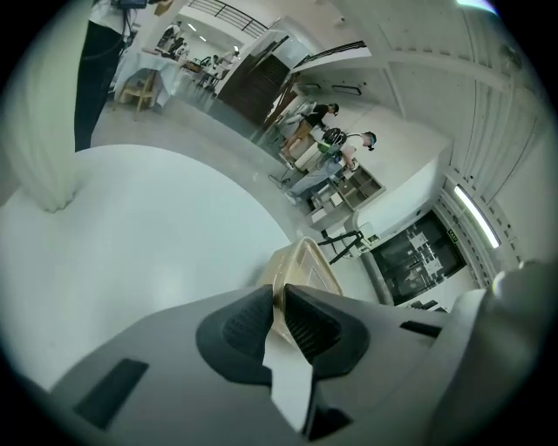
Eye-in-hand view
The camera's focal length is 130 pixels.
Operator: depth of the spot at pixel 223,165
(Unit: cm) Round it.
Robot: 152 cm
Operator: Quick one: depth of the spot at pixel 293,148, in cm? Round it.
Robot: 321 cm
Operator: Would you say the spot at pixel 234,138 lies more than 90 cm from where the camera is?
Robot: Yes
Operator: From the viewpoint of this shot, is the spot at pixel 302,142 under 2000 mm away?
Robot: No
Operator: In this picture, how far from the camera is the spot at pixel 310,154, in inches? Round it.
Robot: 109 in
